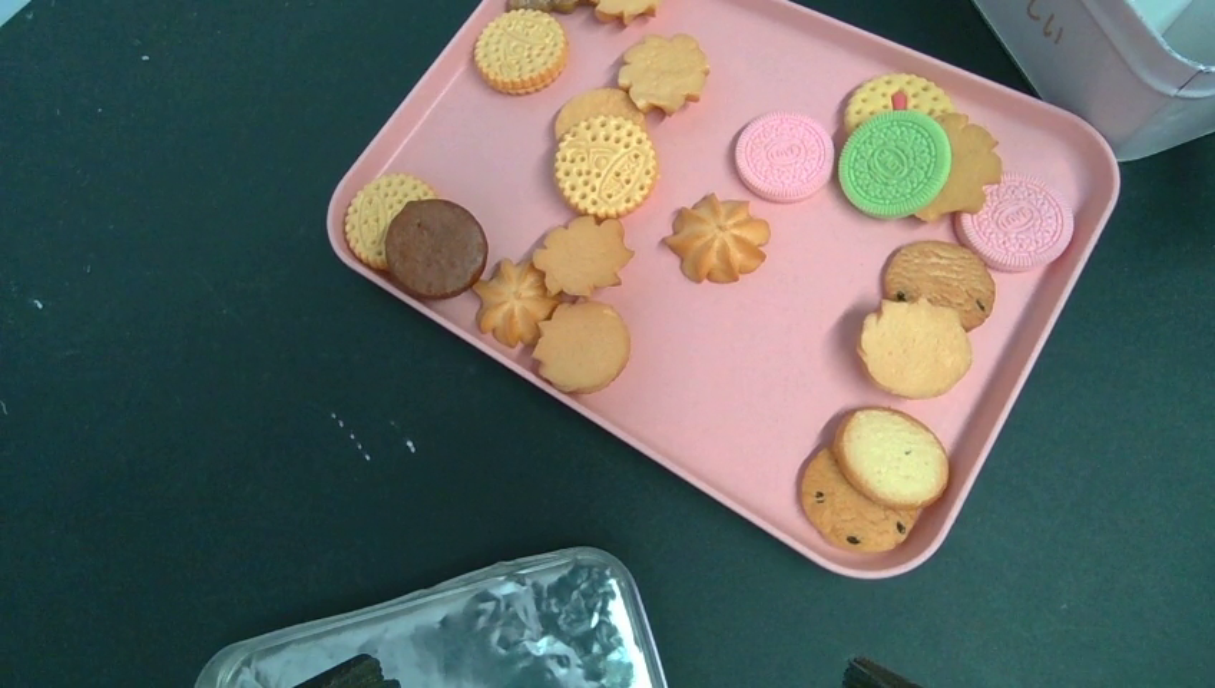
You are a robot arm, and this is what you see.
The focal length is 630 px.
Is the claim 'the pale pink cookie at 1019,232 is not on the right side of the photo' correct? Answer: No.
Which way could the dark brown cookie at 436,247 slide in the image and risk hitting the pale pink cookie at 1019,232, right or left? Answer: Right.
